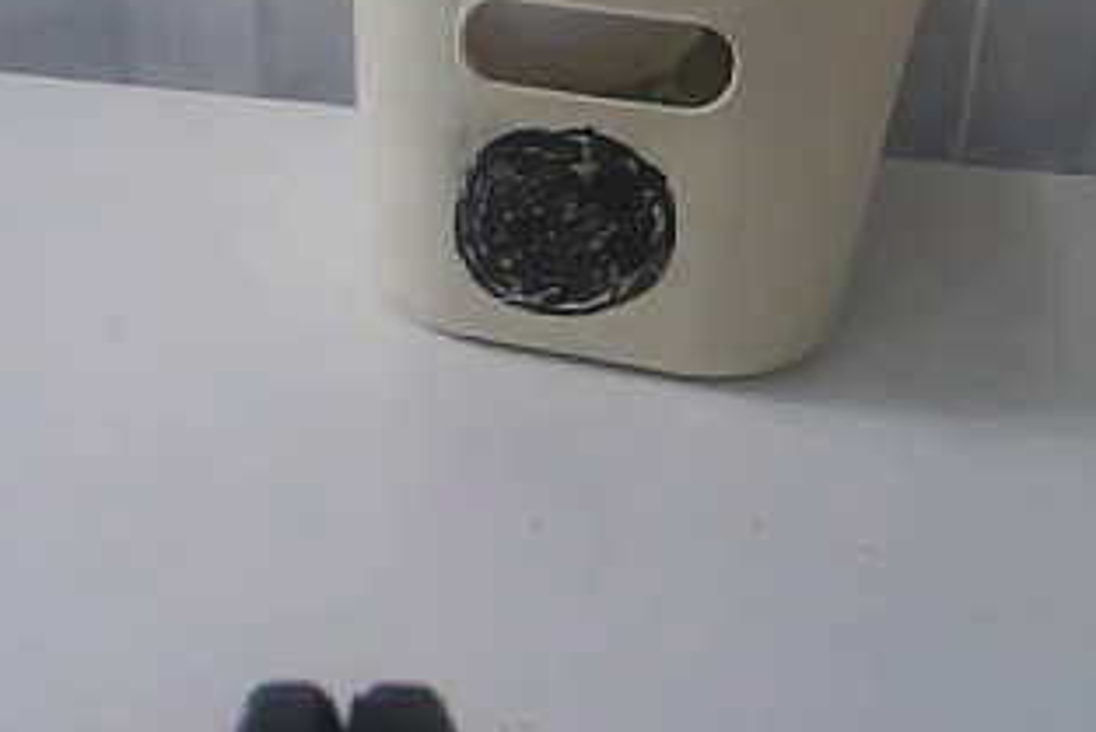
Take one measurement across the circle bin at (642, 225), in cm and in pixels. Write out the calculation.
Actual span ≈ 18.0 cm
Opposite edges: (358, 38), (899, 83)
Span in pixels = √((899 - 358)² + (83 - 38)²) = 543 px
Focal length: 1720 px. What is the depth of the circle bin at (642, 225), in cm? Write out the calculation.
Distance = focal length · actual span / span in pixels = 1720 · 18.0 / 543 = 57.0 cm
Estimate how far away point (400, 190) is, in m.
0.60
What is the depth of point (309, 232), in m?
0.69
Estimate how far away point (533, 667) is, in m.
0.45
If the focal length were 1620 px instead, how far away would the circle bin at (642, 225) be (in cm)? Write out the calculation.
Distance = focal length · actual span / span in pixels = 1620 · 18.0 / 543 = 53.7 cm
